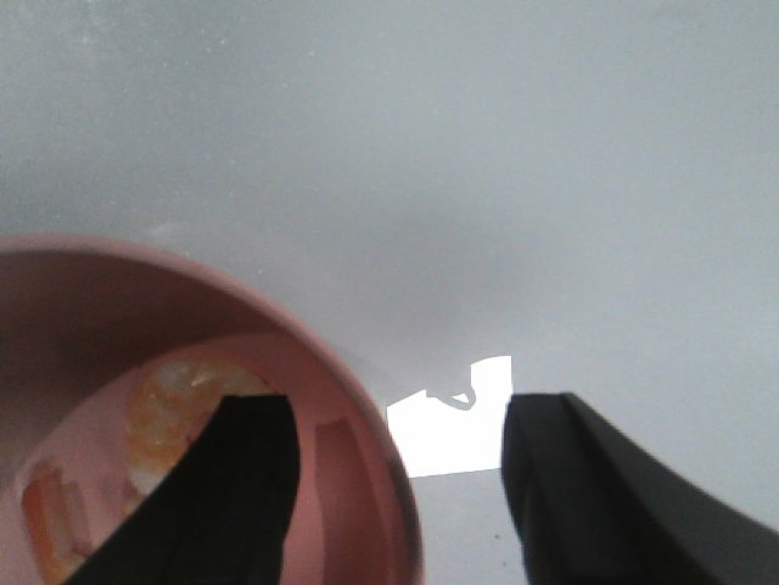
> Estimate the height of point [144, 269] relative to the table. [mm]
About 29 mm
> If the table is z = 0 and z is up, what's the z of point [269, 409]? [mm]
About 59 mm
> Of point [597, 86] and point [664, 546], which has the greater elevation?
Point [664, 546]
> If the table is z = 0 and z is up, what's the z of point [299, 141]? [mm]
About 0 mm
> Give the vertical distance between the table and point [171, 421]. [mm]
About 15 mm
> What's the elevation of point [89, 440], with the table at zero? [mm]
About 15 mm
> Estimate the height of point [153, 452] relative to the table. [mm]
About 15 mm
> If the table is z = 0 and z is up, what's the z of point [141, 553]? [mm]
About 92 mm
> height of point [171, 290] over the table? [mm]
About 24 mm
